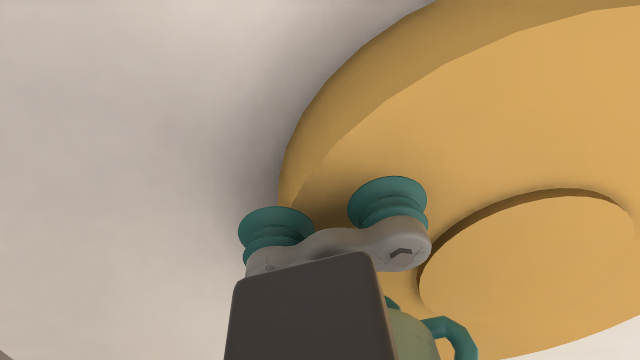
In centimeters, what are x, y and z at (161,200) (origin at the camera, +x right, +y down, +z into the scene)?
(-9.1, 1.2, 20.2)

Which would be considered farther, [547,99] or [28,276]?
[28,276]

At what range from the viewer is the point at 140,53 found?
0.149 m

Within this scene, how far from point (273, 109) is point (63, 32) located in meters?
0.089

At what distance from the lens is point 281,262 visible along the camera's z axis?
127 mm

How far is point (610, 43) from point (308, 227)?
0.388 feet

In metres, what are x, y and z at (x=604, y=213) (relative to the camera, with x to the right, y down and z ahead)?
(0.120, 0.014, 0.149)

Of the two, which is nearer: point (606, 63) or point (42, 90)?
point (606, 63)

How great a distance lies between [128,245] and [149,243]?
0.044 feet

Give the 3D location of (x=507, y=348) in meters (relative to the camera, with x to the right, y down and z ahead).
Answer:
(0.128, 0.115, 0.242)

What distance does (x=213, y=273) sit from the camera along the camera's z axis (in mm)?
249

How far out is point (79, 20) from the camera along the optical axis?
139mm

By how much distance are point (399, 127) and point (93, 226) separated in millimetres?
192

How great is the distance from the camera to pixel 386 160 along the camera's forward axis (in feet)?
0.427

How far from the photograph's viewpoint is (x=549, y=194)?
0.468ft

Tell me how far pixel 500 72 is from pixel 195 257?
0.207 metres

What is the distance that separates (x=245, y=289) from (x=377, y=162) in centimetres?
7.3

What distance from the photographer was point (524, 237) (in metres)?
0.157

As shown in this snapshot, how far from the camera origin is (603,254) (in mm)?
169

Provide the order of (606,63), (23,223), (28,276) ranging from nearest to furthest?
(606,63)
(23,223)
(28,276)

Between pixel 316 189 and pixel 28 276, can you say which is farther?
pixel 28 276

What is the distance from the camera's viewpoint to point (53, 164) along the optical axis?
0.182 metres

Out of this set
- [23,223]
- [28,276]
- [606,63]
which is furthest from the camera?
[28,276]
